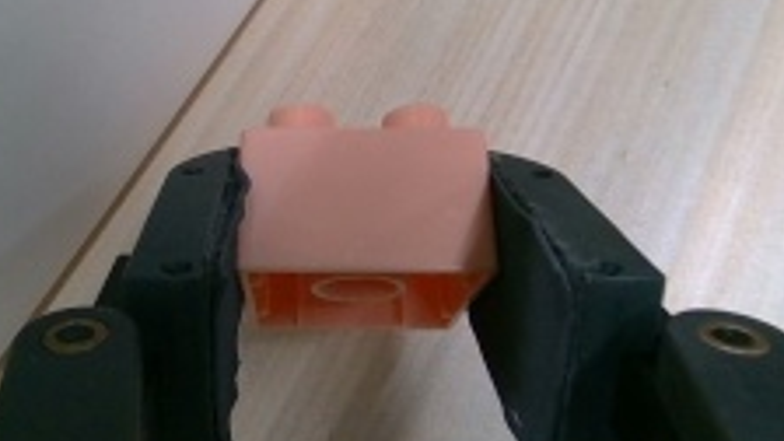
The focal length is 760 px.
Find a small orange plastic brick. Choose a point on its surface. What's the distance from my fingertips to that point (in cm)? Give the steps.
Where the fingertips would meet: pixel (361, 229), depth ≈ 11.4 cm
Small orange plastic brick: pixel (365, 225), depth ≈ 9.5 cm
Forward = object depth - fingertip depth = 9.5 - 11.4 = -1.9 cm
Right of the fingertips ≈ -0.1 cm
Down from the fingertips ≈ -0.2 cm
Distance = sqrt(forward^2 + right^2 + down^2) = sqrt((-1.9)^2 + (-0.1)^2 + (-0.2)^2) = 1.9 cm
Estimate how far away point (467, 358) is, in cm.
13.1
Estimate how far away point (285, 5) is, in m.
0.16
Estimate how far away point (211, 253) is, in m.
0.08
